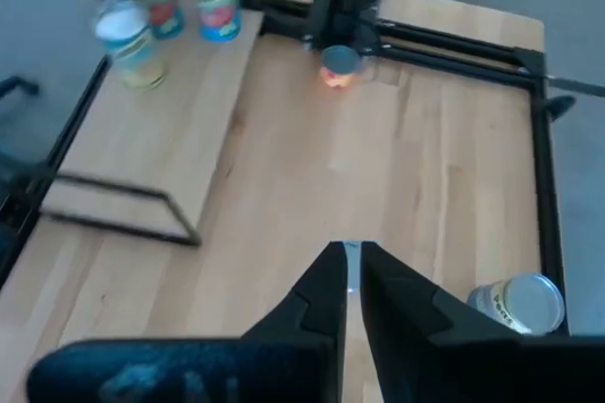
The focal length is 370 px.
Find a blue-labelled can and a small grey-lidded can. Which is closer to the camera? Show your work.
Blue-labelled can: at (220, 15), depth ~ 55.0 cm
Small grey-lidded can: at (521, 301), depth ~ 42.4 cm
Comparison: 42.4 < 55.0
Closer to the camera: small grey-lidded can
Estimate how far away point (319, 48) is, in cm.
65.7
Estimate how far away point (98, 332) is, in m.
0.454
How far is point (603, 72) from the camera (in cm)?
190.7
